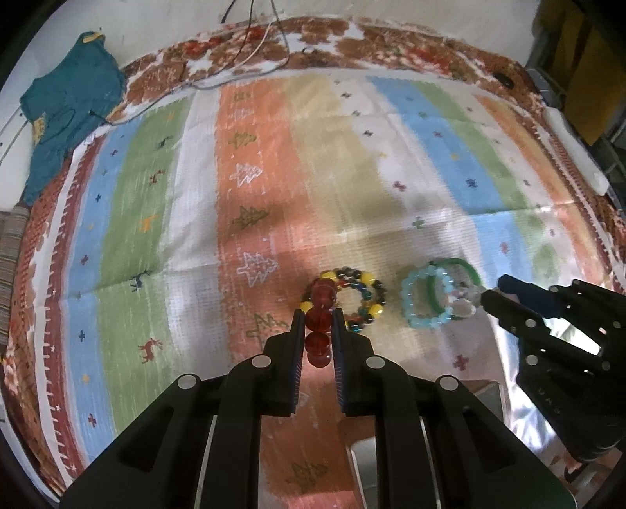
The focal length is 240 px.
Which object lies further away from the lens, the spot at column 442, row 358 or the spot at column 196, row 217? Answer in a sentence.
Between the spot at column 196, row 217 and the spot at column 442, row 358, the one that lies farther from the camera is the spot at column 196, row 217.

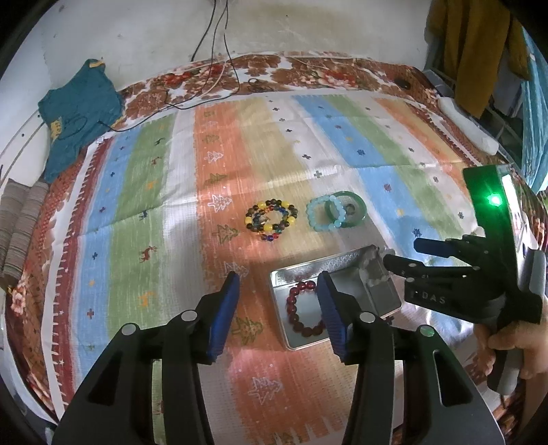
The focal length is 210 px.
Which object lies further away from the lens, the spot at column 270, row 170 or the spot at column 268, row 279? Answer in a sentence.
Between the spot at column 268, row 279 and the spot at column 270, row 170, the one that lies farther from the camera is the spot at column 270, row 170.

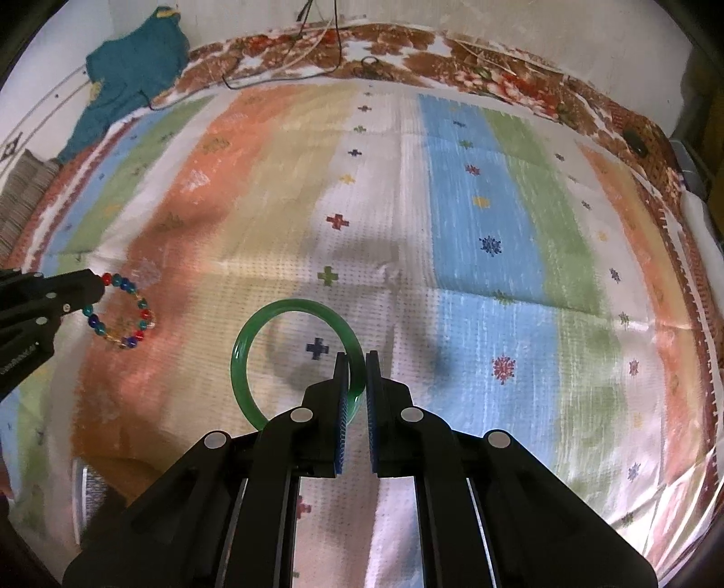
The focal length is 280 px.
Which object lies further away from the lens, the spot at column 369, row 190 or the spot at column 379, row 95? Answer in a sentence.
Between the spot at column 379, row 95 and the spot at column 369, row 190, the one that lies farther from the camera is the spot at column 379, row 95.

